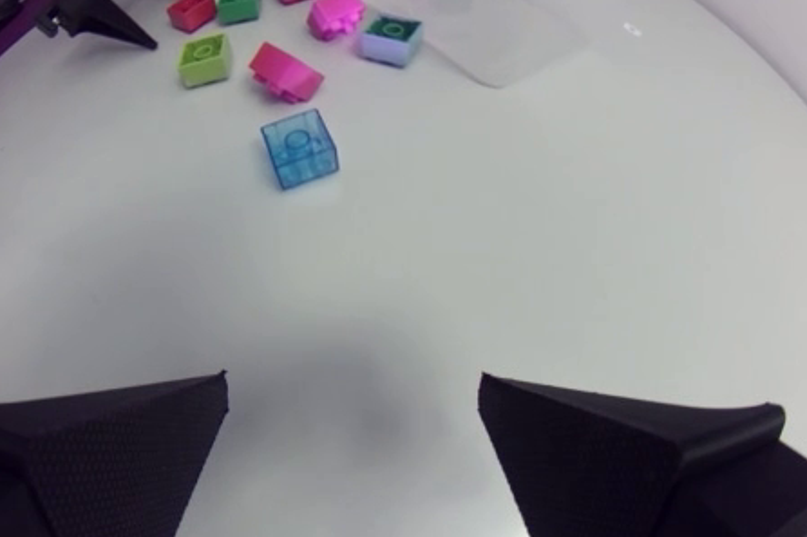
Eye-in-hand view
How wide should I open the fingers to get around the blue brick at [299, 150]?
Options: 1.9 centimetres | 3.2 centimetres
3.2 centimetres
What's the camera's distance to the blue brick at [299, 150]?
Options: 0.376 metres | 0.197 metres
0.197 metres
